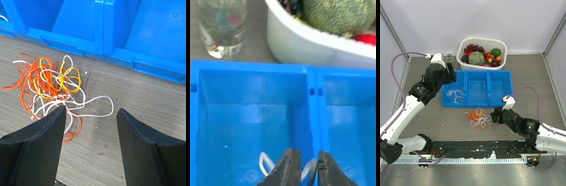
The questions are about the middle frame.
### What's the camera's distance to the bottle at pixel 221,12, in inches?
about 15.8 inches

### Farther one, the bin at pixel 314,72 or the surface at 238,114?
the surface at 238,114

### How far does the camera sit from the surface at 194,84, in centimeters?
about 36.1 centimeters

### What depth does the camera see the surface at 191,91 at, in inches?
about 14.1 inches

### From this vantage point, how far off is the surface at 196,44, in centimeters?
about 50.6 centimeters

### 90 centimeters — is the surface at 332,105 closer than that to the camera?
yes

